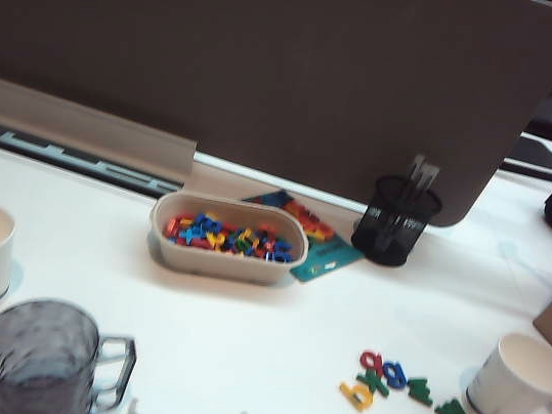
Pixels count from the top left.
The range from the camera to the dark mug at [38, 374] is 39 cm.
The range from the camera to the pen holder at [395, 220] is 62 cm.
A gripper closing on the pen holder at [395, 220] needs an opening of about 8 cm.
